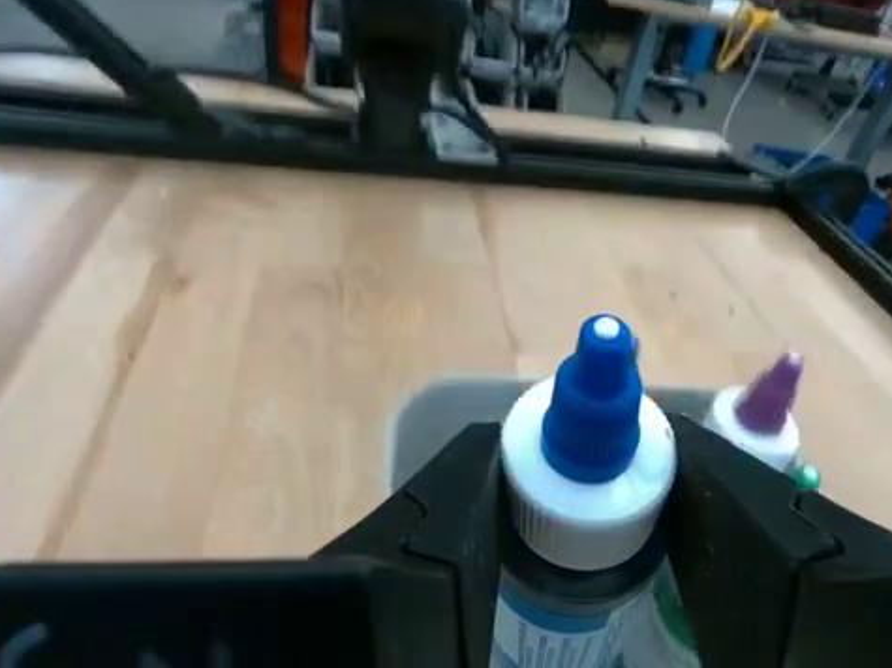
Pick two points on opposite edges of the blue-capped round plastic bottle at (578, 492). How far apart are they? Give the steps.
True span ≈ 2.2 cm
Edges: (509, 489), (665, 496)
Apparent span = sqrt((665 - 509)^2 + (496 - 489)^2) = 156 px
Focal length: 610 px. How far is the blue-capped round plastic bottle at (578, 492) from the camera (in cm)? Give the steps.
Depth = focal length * true span / apparent span = 610 * 2.2 / 156 = 8.6 cm
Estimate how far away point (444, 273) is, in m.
0.391
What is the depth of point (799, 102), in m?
3.826
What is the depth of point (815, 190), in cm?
56.2
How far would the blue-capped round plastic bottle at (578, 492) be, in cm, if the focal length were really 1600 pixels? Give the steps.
Depth = focal length * true span / apparent span = 1600 * 2.2 / 156 = 22.6 cm
